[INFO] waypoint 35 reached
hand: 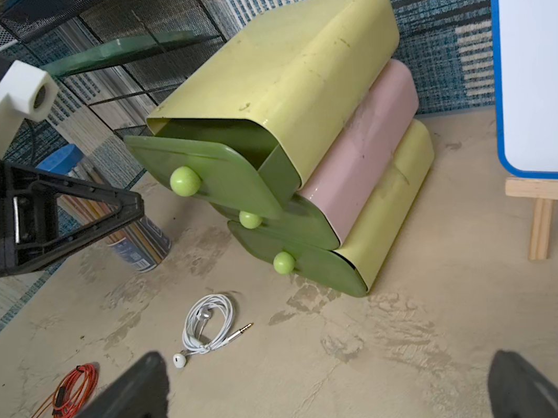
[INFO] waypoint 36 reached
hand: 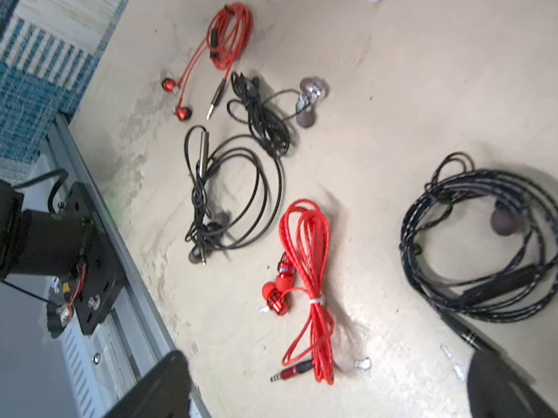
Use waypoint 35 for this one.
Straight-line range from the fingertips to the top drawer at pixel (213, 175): 21.9 centimeters.
